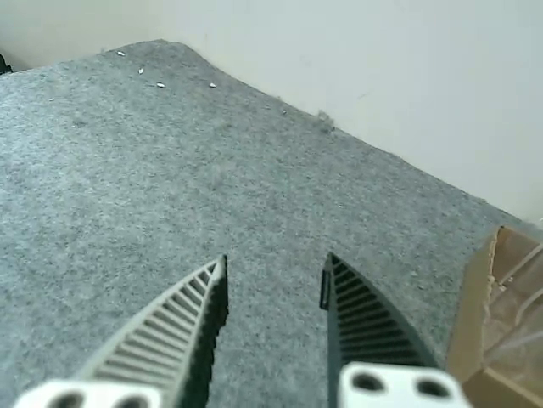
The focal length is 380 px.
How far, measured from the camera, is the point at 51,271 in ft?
0.820

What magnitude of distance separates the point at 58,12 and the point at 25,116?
39.6 centimetres

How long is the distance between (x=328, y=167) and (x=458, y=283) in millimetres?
166

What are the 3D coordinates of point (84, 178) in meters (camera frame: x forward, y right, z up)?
(0.318, -0.154, 0.024)

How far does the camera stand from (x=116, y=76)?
447 millimetres

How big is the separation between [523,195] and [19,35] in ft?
2.880

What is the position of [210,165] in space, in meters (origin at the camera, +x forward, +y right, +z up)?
(0.367, -0.057, 0.040)

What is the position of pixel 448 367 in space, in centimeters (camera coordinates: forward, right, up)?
(25.3, 11.7, -10.6)

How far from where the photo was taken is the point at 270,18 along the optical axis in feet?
1.511

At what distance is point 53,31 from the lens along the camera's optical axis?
0.674 m

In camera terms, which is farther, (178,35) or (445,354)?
(178,35)

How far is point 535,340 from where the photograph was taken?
0.968ft

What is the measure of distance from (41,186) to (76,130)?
8.2 cm

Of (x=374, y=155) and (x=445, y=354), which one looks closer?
(x=445, y=354)

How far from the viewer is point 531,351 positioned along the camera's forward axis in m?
0.287

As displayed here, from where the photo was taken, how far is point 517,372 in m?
0.270

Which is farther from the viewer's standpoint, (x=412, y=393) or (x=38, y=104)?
(x=38, y=104)

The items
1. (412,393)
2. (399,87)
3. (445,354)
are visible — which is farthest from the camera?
(399,87)

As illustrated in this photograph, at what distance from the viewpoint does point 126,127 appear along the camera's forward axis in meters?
0.381

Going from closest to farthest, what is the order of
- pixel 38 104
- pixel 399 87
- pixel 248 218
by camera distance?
pixel 248 218
pixel 38 104
pixel 399 87

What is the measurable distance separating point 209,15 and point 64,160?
0.288 meters

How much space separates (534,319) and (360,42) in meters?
0.314

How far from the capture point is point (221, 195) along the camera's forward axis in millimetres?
339
